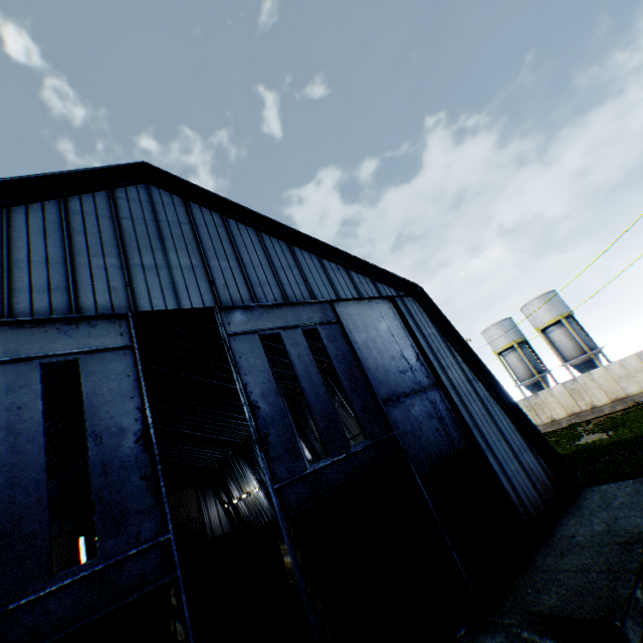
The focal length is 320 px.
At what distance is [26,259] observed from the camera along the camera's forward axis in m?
8.31

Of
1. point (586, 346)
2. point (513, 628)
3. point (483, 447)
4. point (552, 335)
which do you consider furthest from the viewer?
point (552, 335)

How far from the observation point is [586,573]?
849cm

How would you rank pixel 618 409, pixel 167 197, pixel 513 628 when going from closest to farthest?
pixel 513 628, pixel 167 197, pixel 618 409

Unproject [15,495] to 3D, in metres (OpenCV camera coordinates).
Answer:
(-5.55, 3.16, 5.84)

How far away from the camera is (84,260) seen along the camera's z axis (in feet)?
29.7

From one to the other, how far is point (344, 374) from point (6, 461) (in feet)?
27.6

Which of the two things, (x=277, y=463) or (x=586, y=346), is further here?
(x=586, y=346)

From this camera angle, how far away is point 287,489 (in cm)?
812

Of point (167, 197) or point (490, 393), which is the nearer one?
point (167, 197)

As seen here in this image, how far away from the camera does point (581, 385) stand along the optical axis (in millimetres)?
29328

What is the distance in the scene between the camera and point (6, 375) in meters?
6.71

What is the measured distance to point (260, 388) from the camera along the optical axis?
930 cm

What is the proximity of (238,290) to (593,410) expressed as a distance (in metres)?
33.6

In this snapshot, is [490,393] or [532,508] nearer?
[532,508]

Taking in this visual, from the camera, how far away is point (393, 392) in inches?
470

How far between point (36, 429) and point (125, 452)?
170 centimetres

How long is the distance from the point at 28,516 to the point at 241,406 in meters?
23.5

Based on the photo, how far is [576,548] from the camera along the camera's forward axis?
9781 millimetres

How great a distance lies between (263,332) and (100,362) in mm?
4412

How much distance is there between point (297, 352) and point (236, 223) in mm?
6042

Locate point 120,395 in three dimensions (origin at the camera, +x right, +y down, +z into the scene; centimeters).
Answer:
(-470, 172, 751)

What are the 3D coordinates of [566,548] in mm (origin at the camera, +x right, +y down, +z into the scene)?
(7621, 7058, 10016)
